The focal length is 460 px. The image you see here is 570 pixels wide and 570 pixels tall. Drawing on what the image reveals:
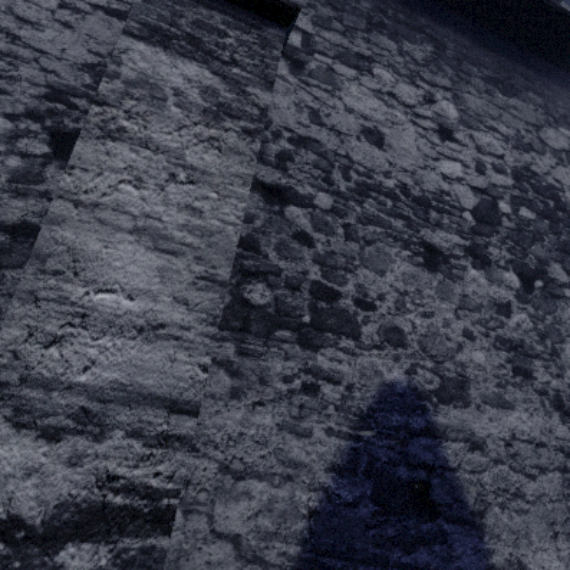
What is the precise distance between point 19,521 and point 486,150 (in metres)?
3.90

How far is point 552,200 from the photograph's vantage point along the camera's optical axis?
3875 mm

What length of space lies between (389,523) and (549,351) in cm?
183

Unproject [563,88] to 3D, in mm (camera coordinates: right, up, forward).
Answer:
(2803, 1976, 4384)

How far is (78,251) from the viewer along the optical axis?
1.54 meters

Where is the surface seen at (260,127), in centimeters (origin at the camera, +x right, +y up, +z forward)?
(-10, 66, 194)

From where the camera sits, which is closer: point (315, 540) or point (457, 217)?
point (315, 540)

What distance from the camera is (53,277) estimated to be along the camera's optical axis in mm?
1493

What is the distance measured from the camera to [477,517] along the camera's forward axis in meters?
2.84

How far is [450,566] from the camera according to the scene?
270 cm

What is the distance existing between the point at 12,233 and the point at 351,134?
224 cm

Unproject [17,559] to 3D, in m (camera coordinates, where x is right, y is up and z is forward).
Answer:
(-0.68, -0.71, 1.25)

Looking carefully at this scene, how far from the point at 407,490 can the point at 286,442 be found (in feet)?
2.70

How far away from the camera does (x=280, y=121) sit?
3.18m

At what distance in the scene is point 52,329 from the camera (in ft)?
4.74

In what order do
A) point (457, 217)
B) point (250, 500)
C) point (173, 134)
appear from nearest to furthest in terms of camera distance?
1. point (173, 134)
2. point (250, 500)
3. point (457, 217)

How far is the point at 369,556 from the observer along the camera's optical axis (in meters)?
2.57

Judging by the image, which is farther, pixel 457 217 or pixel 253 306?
pixel 457 217

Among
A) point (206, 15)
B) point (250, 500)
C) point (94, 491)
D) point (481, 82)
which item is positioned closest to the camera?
point (94, 491)

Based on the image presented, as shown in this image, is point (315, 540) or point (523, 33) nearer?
point (315, 540)

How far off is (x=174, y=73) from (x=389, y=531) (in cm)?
263

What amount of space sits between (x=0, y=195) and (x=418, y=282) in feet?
8.35

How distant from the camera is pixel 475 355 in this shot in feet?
10.4
